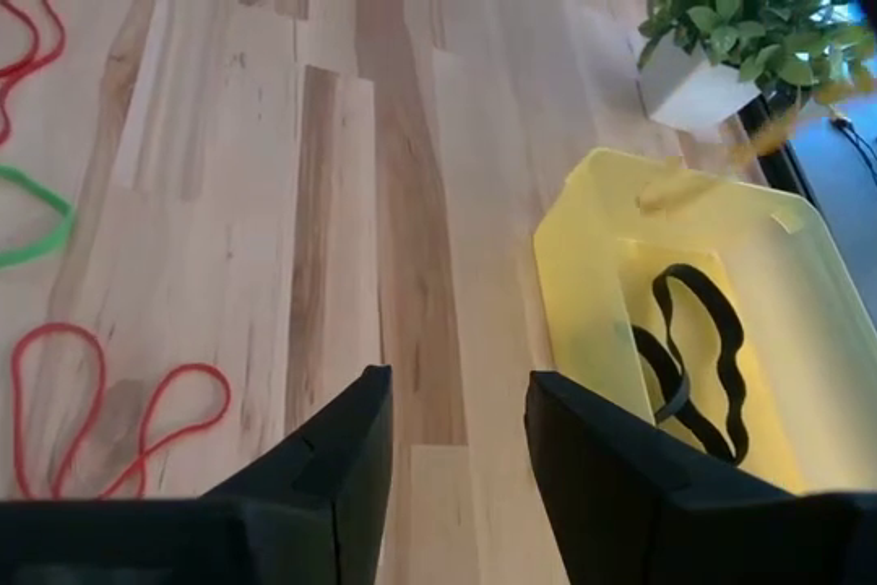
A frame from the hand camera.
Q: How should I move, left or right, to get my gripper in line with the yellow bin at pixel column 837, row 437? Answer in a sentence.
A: To reach the yellow bin, the hand has to go right.
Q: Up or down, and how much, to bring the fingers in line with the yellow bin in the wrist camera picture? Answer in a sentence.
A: The TCP, moving up or down in the tool frame to center on the yellow bin, needs to go 5.6 in down.
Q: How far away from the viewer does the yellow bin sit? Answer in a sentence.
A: Looking through the camera, the yellow bin is about 12.7 in away.
